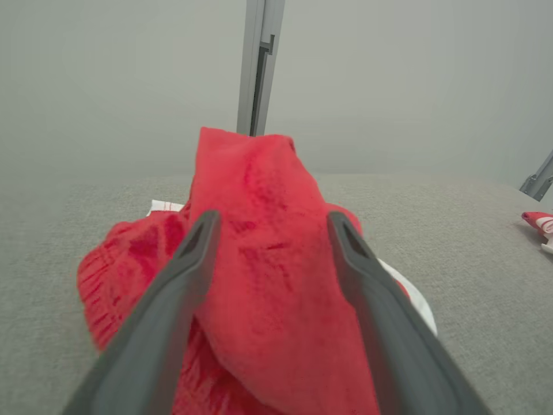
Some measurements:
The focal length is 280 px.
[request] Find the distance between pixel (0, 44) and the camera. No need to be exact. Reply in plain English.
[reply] The depth of pixel (0, 44) is 42 centimeters.
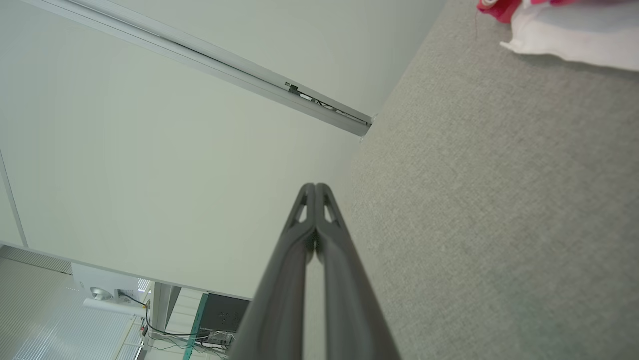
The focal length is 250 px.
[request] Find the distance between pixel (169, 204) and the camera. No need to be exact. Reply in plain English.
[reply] The depth of pixel (169, 204) is 83 centimeters.
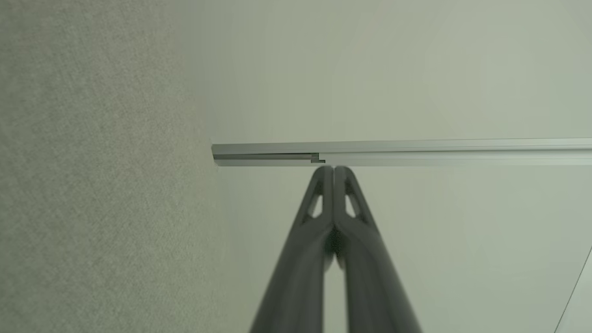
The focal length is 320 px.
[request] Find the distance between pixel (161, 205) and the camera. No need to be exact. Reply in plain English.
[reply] The depth of pixel (161, 205) is 30 centimeters.
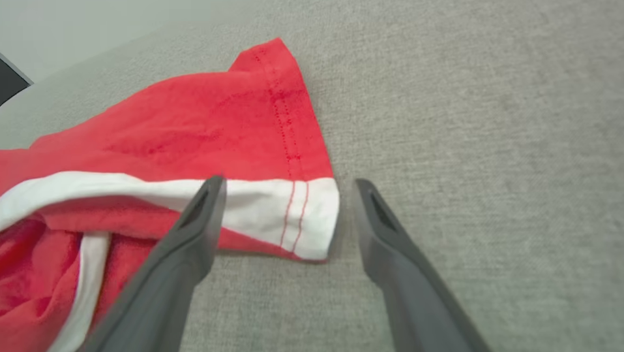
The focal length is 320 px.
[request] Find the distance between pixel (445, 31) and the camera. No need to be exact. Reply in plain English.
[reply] The depth of pixel (445, 31) is 17 centimeters.
